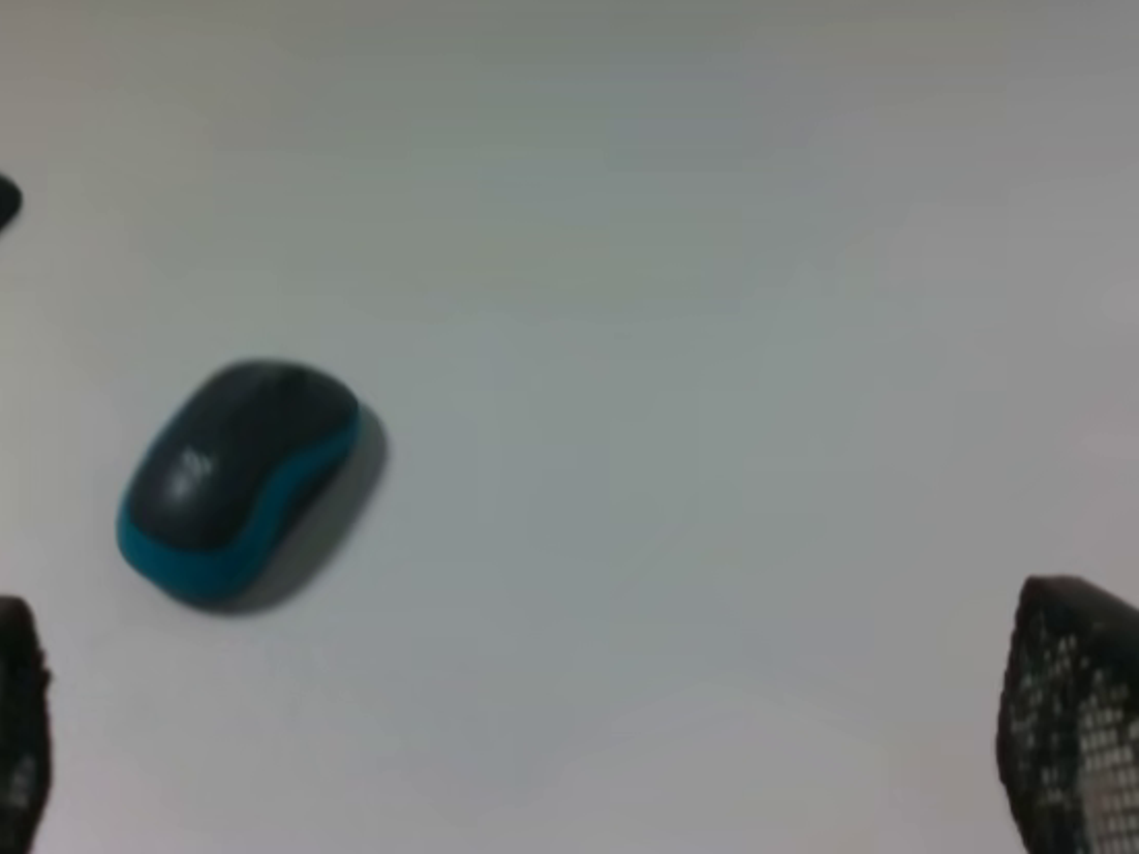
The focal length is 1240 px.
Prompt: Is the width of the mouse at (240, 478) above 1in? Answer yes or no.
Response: yes

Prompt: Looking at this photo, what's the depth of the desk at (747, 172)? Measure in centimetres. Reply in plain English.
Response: The desk at (747, 172) sits 55.6cm from the camera.

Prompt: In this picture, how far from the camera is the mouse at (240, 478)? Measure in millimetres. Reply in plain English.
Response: Seen from the camera, the mouse at (240, 478) lies at a depth of 402mm.

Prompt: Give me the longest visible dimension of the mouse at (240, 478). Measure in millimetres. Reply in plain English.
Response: The true length of the mouse at (240, 478), not its pixel size, is 92mm.

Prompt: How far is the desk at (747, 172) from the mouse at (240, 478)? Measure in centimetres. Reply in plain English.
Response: The estimated distance from the mouse at (240, 478) to the desk at (747, 172) is 27.9cm.

